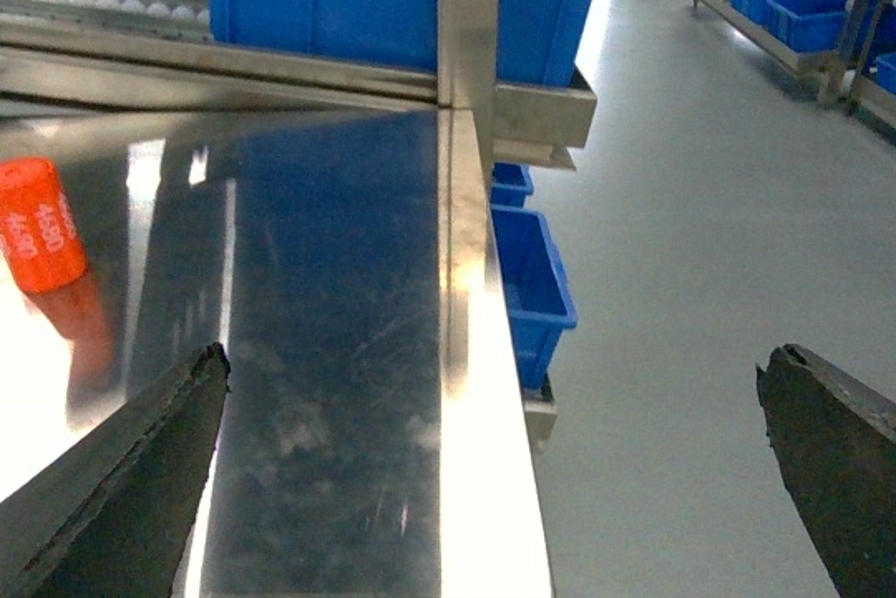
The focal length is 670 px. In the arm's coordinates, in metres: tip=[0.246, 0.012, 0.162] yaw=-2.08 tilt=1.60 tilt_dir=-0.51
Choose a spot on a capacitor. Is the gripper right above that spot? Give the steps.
Capacitor: pixel (30, 225)
Where the gripper would land: below the picture
Offset right in the picture ≈ -0.276 m
Offset up in the picture ≈ 0.296 m
Picture right, in the arm's axes = (cos(yaw), sin(yaw)) = (cos(-2.08), sin(-2.08)) = (-0.487, -0.873)
Picture up, in the arm's axes = (-sin(yaw), cos(yaw)) = (0.873, -0.487)
Move = offset right · picture right + offset up · picture up = -0.276 · (-0.487, -0.873) + 0.296 · (0.873, -0.487) = (0.393, 0.097) m
New position = tip + move = (0.246, 0.012) + (0.393, 0.097) = (0.639, 0.109) m
Distance to move = √(0.393² + 0.097²) = 0.405 m
Lined up (within 0.02 m)? 0.405 ≥ 0.02, so no
